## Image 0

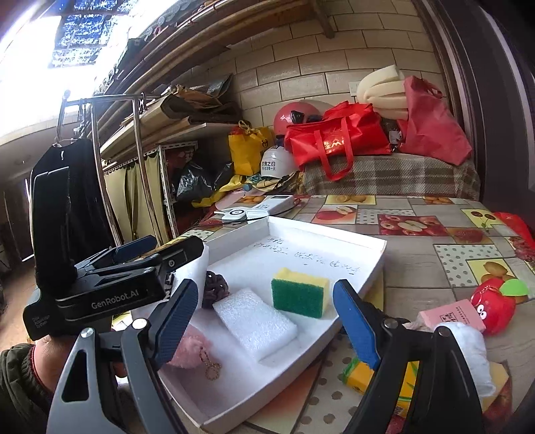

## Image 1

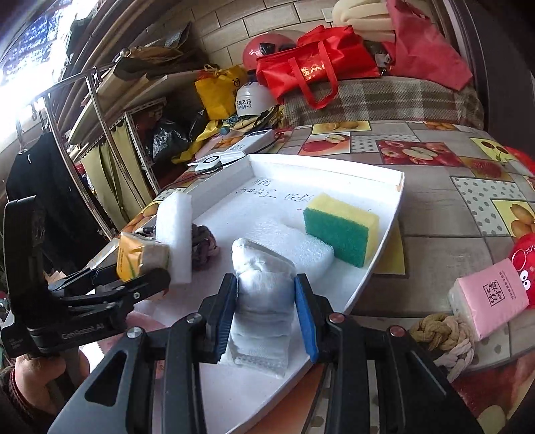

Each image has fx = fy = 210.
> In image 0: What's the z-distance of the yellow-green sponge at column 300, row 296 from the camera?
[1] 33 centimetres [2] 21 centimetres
2
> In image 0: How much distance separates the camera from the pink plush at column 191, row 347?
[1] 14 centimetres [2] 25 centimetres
1
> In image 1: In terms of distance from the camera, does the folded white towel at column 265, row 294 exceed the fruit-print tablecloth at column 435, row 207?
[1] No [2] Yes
1
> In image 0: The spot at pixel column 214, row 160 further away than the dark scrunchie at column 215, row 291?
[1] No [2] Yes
2
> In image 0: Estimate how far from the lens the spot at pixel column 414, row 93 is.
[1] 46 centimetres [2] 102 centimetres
1
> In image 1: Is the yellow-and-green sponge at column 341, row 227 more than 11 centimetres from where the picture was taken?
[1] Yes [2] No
1
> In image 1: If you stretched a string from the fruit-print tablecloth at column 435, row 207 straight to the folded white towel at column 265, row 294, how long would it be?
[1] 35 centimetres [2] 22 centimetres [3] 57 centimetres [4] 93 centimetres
2
